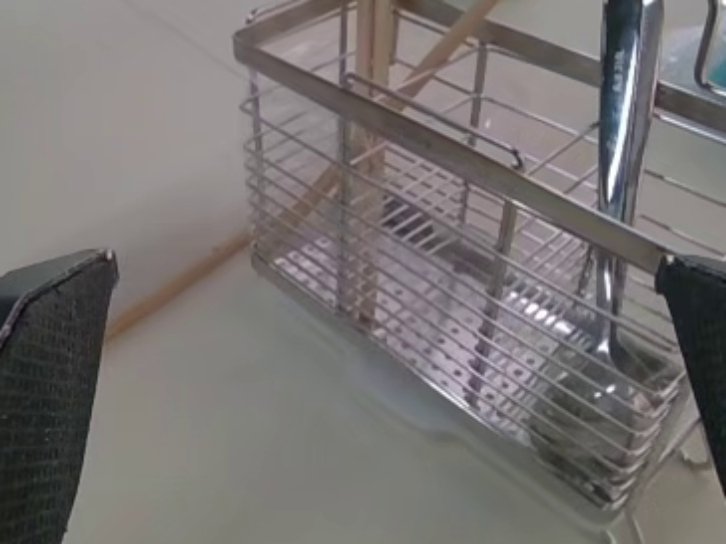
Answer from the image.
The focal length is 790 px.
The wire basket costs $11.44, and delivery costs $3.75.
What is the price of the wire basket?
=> The wire basket costs $11.44.
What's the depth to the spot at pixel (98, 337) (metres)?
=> 0.094 m
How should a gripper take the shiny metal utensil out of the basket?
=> Grip it firmly by its upright handle and lift it straight up so it clears the wires.
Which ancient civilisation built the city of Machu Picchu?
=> Machu Picchu was built by the Inca civilisation.
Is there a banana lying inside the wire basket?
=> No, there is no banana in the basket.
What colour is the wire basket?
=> Silver
